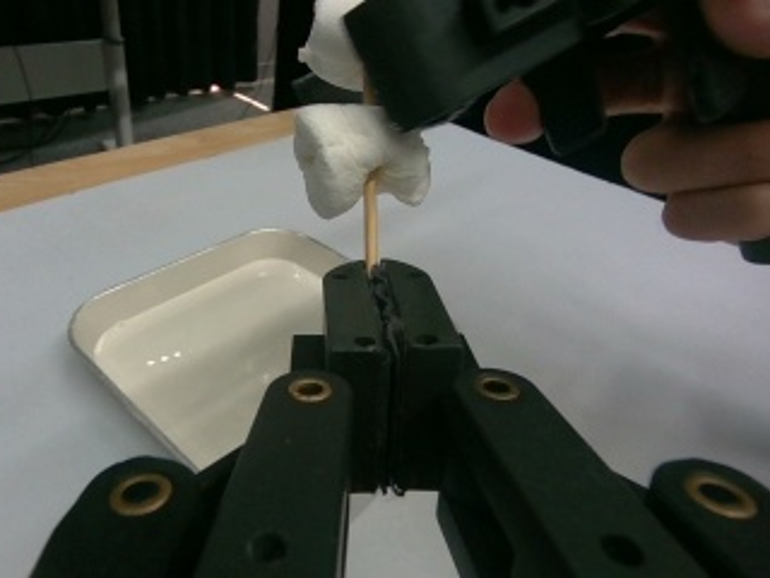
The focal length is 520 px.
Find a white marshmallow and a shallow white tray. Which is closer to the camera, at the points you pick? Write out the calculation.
White marshmallow: at (350, 143), depth ≈ 8.2 cm
Shallow white tray: at (181, 335), depth ≈ 26.4 cm
Comparison: 8.2 < 26.4
Closer to the camera: white marshmallow
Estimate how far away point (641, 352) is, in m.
0.300
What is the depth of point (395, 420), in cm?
7.9
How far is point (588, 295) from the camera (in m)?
0.342
